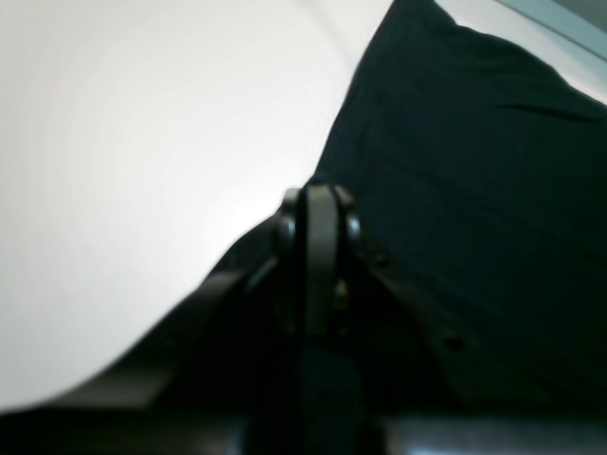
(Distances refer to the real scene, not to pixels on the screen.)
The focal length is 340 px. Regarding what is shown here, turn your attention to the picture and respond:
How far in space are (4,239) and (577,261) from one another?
0.367 meters

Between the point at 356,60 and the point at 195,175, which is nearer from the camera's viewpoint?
the point at 195,175

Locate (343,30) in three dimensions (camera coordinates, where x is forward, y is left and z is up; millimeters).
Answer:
(324, -38, 186)

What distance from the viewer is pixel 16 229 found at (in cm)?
17.9

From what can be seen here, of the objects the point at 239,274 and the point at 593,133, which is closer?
the point at 239,274

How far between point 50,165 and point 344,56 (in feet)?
0.787

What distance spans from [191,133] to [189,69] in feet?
0.202

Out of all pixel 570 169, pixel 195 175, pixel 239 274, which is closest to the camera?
pixel 239 274

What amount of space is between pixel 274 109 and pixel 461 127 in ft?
0.531

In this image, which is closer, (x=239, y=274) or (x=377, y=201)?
(x=239, y=274)

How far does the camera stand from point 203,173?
21.8 centimetres

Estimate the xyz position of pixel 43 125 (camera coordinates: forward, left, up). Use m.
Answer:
(0.210, 0.158, 0.062)

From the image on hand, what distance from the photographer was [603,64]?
1.406 feet

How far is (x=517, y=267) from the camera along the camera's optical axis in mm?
237

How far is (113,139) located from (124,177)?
1.18 inches

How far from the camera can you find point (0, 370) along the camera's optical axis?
0.494 feet

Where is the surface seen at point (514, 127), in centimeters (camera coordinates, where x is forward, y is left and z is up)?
(31.0, -19.3, 9.2)

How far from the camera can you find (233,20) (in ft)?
0.968

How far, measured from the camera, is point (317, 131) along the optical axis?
0.255 m

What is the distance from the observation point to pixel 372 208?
234 mm

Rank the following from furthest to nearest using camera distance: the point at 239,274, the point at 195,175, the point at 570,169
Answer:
1. the point at 570,169
2. the point at 195,175
3. the point at 239,274

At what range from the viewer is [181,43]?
269mm

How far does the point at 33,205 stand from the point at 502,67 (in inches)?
16.46
